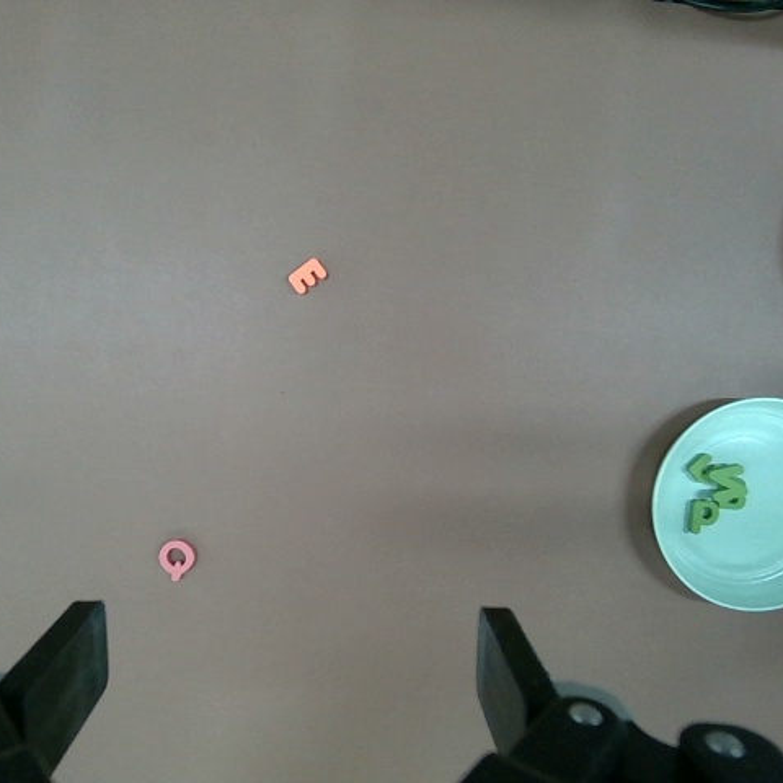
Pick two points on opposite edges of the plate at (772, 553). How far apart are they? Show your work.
Actual size ≈ 19.7 cm
Opposite edges: (751, 400), (751, 610)
Size in pixels = 610 - 400 = 210 px
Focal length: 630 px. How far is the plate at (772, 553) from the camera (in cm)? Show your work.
Depth = focal length · actual size / size in pixels = 630 · 19.7 / 210 = 59.1 cm
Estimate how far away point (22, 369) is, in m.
0.594
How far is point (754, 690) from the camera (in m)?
0.614
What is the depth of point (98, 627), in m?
0.148
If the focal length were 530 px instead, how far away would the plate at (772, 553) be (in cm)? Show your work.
Depth = focal length · actual size / size in pixels = 530 · 19.7 / 210 = 49.7 cm
